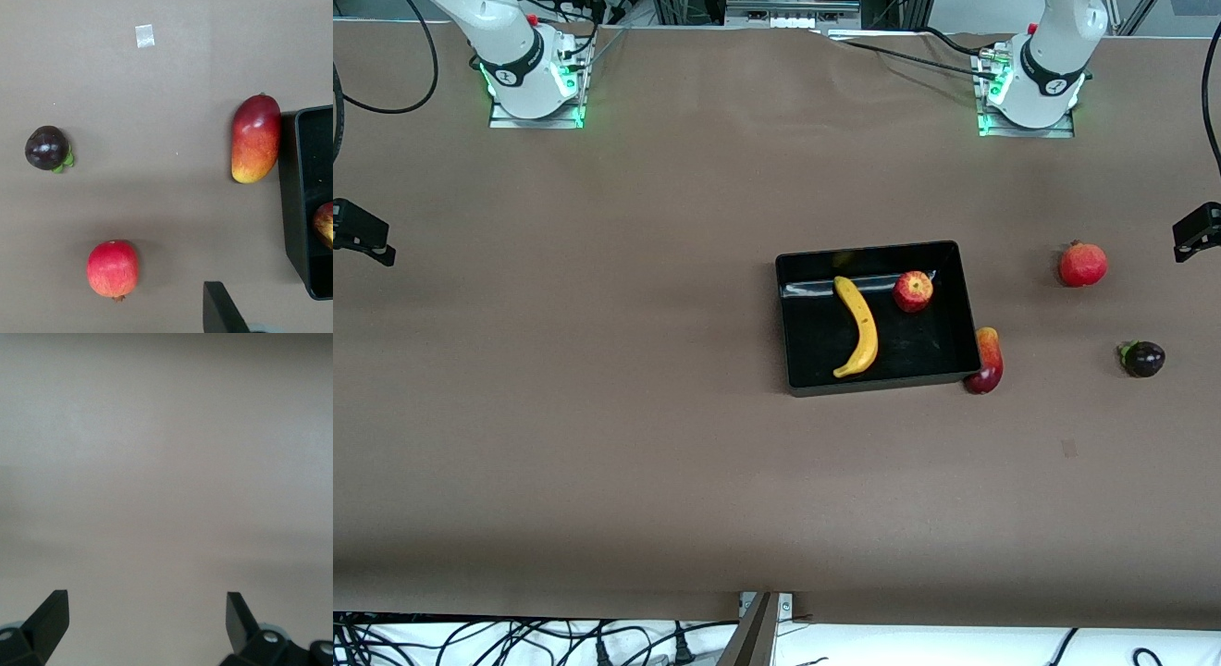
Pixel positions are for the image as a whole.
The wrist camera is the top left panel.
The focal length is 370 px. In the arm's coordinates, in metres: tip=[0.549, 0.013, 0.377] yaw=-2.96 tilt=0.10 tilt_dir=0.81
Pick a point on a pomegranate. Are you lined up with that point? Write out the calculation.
Pomegranate: at (113, 269)
Going straight down, the gripper lands at: (135, 155)
Offset right in the picture ≈ -0.031 m
Offset up in the picture ≈ -0.146 m
Picture right, in the arm's axes = (cos(yaw), sin(yaw)) = (cos(-2.96), sin(-2.96)) = (-0.984, -0.181)
Picture up, in the arm's axes = (-sin(yaw), cos(yaw)) = (0.181, -0.984)
Move = offset right · picture right + offset up · picture up = -0.031 · (-0.984, -0.181) + (-0.146) · (0.181, -0.984) = (0.004, 0.149) m
New position = tip + move = (0.549, 0.013) + (0.004, 0.149) = (0.553, 0.162) m
Distance to move = √(0.004² + 0.149²) = 0.149 m
Lined up (within 0.02 m)? 0.149 ≥ 0.02, so no
